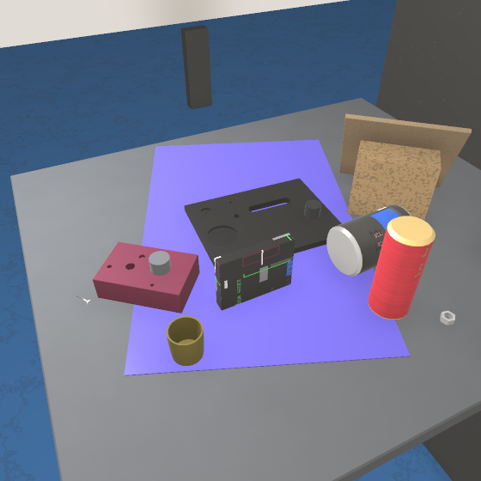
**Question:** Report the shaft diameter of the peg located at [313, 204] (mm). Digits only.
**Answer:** 25

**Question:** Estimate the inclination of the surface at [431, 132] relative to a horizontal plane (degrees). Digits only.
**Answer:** 59

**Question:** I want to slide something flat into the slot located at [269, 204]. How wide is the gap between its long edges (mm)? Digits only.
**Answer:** 16

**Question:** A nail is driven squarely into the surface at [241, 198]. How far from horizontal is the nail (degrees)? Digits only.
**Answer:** 90

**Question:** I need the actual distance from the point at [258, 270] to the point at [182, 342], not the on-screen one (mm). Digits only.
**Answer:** 132

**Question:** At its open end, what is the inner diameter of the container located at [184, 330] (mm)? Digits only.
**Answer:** 38

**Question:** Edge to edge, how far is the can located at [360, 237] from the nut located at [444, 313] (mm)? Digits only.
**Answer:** 97

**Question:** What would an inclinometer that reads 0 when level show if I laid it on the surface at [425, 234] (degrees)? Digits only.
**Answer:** 1

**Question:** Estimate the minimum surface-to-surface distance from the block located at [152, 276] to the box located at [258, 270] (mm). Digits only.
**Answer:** 40

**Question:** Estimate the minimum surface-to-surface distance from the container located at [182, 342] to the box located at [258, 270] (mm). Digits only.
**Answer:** 54

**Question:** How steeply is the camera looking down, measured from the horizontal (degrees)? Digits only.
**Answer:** 41

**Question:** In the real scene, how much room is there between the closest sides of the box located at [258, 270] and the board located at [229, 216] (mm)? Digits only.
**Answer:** 40

